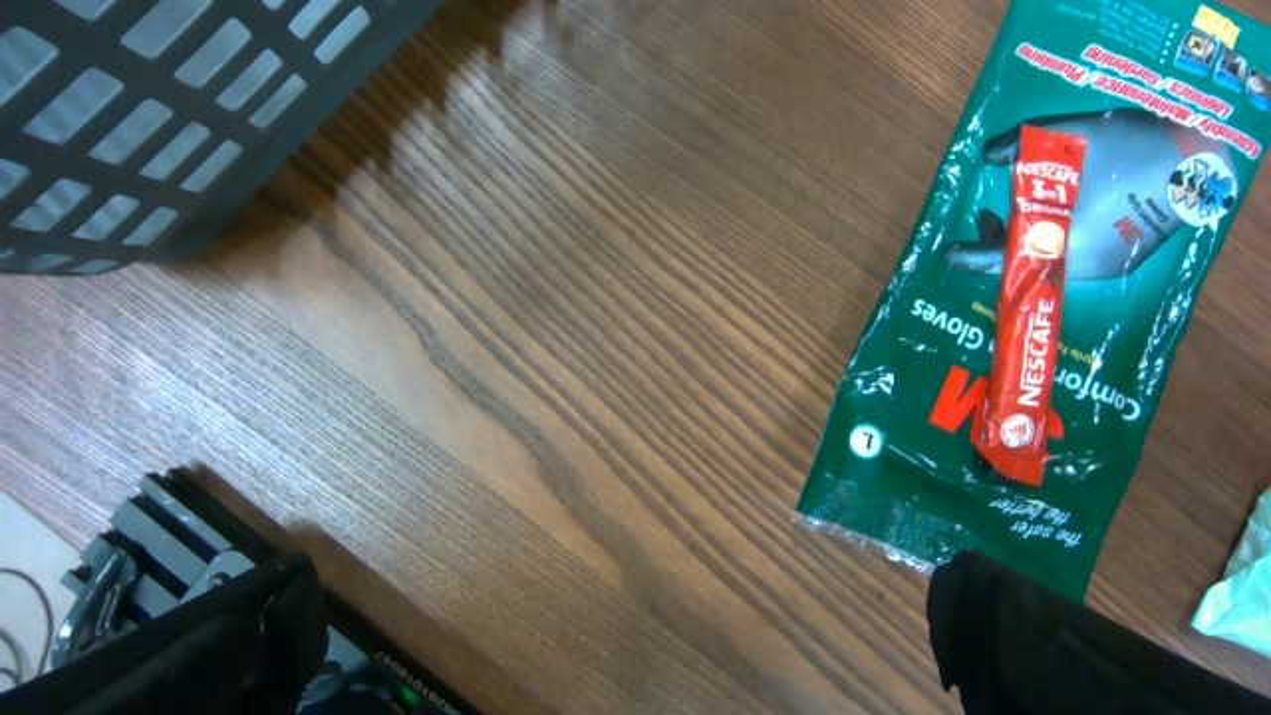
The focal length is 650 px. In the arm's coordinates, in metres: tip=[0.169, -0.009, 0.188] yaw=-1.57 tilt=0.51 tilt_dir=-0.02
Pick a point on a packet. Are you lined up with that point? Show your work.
Packet: pixel (1136, 76)
Spot straight below the gripper: (628, 455)
Gap right in the picture ≈ 0.226 m
Gap up in the picture ≈ 0.174 m
Picture right, in the arm's axes = (cos(yaw), sin(yaw)) = (cos(-1.57), sin(-1.57)) = (0.001, -1.000)
Picture up, in the arm's axes = (-sin(yaw), cos(yaw)) = (1.000, 0.001)
Move = gap right × picture right + gap up × picture up = 0.226 × (0.001, -1.000) + 0.174 × (1.000, 0.001) = (0.174, -0.226) m
Target = tip + move = (0.169, -0.009) + (0.174, -0.226) = (0.343, -0.235) m
Length of the move = √(0.174² + (-0.226)²) = 0.285 m
Lined up (within 0.02 m)? 0.285 ≥ 0.02, so no
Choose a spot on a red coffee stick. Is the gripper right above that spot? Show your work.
Red coffee stick: pixel (1007, 437)
Spot straight below the gripper: (628, 455)
Gap right in the picture ≈ 0.165 m
Gap up in the picture ≈ 0.011 m
Picture right, in the arm's axes = (cos(yaw), sin(yaw)) = (cos(-1.57), sin(-1.57)) = (0.001, -1.000)
Picture up, in the arm's axes = (-sin(yaw), cos(yaw)) = (1.000, 0.001)
Move = gap right × picture right + gap up × picture up = 0.165 × (0.001, -1.000) + 0.011 × (1.000, 0.001) = (0.011, -0.165) m
Target = tip + move = (0.169, -0.009) + (0.011, -0.165) = (0.180, -0.174) m
Length of the move = √(0.011² + (-0.165)²) = 0.165 m
Lined up (within 0.02 m)? 0.165 ≥ 0.02, so no
